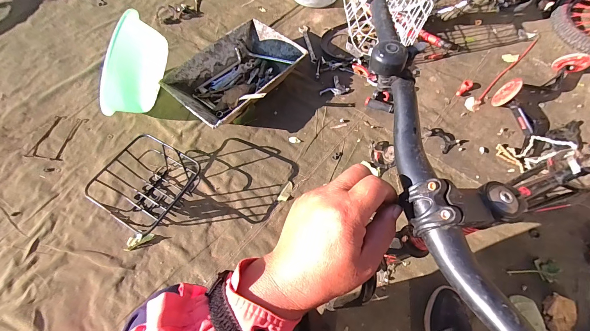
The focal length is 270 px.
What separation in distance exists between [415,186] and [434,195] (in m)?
0.017

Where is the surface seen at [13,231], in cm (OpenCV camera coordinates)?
(-86.0, 20.3, 81.8)

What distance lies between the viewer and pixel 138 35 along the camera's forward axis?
78.6 centimetres

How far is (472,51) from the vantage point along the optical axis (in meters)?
1.118

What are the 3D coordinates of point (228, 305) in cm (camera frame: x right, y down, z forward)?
(-5.3, 11.2, 21.3)

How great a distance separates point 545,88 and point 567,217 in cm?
50.9

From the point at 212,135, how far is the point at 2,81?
75.8cm

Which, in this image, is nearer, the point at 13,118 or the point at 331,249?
the point at 331,249

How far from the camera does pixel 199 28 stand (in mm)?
1143

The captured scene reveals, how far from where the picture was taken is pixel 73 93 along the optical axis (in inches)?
38.79

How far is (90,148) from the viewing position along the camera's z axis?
91.6cm

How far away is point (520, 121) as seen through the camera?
0.932m

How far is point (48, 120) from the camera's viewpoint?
3.069 ft

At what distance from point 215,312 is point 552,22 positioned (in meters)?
1.636

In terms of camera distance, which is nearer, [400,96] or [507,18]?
[400,96]

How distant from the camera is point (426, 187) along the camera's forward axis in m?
0.226

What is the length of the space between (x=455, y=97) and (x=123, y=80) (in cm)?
113.5

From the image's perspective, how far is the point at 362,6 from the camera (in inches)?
38.60

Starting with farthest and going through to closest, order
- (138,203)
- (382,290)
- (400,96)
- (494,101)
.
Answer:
(494,101), (138,203), (382,290), (400,96)

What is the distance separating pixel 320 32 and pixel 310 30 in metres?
0.045

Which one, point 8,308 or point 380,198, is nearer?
point 380,198

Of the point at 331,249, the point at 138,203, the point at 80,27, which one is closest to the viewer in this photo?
the point at 331,249

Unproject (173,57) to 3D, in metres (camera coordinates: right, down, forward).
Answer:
(-0.487, -0.433, 1.069)
